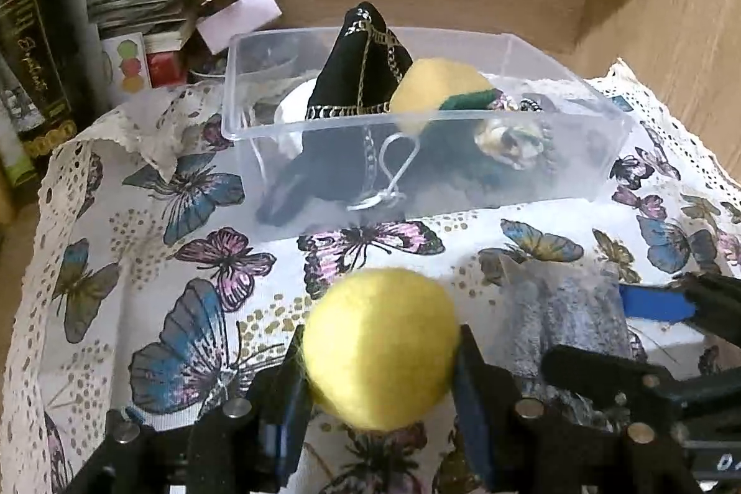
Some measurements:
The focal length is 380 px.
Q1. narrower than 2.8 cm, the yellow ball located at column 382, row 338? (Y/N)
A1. N.

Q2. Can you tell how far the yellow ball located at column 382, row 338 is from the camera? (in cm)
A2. The yellow ball located at column 382, row 338 sits 9.5 cm from the camera.

